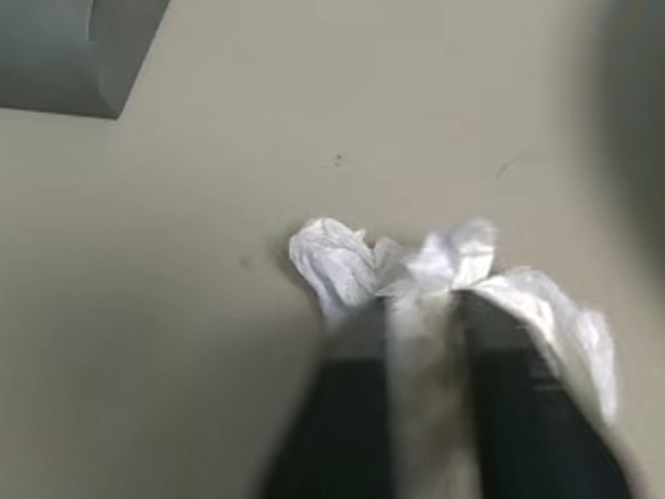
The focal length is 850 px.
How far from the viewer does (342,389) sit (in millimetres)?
104

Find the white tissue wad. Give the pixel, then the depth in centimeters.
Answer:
(430, 273), 13.4 centimeters

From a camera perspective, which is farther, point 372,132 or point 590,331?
point 372,132

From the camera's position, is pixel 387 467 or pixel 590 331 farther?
pixel 590 331

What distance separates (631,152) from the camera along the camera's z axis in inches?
6.52

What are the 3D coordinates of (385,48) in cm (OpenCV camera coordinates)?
(1.2, -4.4, 18.8)

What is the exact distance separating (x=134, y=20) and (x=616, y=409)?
0.413 ft

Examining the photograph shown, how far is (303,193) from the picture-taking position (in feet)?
0.548

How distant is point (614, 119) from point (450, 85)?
1.35 inches

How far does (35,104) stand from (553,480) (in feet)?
0.453

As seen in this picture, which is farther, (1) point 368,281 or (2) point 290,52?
(2) point 290,52

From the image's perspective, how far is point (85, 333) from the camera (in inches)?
6.03

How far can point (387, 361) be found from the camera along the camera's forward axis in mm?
110

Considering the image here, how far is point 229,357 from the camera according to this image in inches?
5.81

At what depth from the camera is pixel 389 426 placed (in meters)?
0.097

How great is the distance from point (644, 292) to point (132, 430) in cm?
9.2

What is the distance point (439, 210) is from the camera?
16.1cm

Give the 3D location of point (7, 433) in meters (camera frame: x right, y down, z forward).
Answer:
(-0.055, 0.031, 0.144)
